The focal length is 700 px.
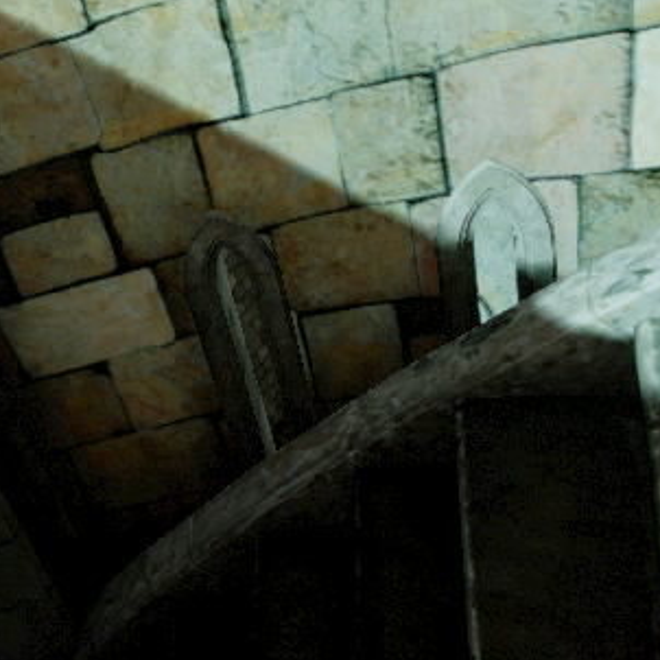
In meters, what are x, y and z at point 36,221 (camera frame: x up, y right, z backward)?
(0.40, -1.10, -2.43)

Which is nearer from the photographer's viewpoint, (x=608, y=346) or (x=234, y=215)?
(x=608, y=346)

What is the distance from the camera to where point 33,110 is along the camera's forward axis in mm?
2252

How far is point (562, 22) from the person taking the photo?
86.2 inches

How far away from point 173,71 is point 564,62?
119 cm

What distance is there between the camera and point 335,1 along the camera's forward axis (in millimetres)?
2200

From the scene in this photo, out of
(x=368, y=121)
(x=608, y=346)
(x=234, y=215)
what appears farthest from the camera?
(x=234, y=215)

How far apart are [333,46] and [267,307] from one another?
951mm

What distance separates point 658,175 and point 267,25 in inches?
50.2

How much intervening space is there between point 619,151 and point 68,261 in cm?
187

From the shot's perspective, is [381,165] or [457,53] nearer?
[457,53]

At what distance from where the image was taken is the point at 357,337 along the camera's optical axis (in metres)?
2.85

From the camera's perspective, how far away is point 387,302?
2755mm

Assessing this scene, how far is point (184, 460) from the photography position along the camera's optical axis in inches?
122

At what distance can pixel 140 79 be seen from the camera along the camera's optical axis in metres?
2.29

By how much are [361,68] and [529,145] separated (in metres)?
0.58

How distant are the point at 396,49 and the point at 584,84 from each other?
1.81ft

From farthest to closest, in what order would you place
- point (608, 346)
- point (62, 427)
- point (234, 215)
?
point (62, 427)
point (234, 215)
point (608, 346)

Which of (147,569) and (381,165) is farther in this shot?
(147,569)

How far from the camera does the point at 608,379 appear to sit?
7.46ft

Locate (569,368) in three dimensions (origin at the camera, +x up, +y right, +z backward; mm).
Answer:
(-119, 682, -2281)

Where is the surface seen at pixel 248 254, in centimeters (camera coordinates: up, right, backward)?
(28, -33, -259)

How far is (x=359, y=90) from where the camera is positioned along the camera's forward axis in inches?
92.1
